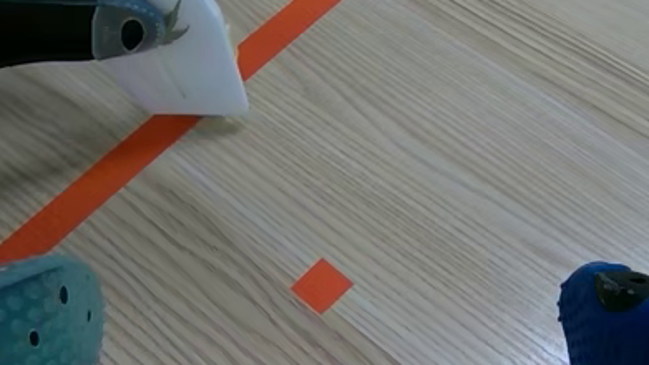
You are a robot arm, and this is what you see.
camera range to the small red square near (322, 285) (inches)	11
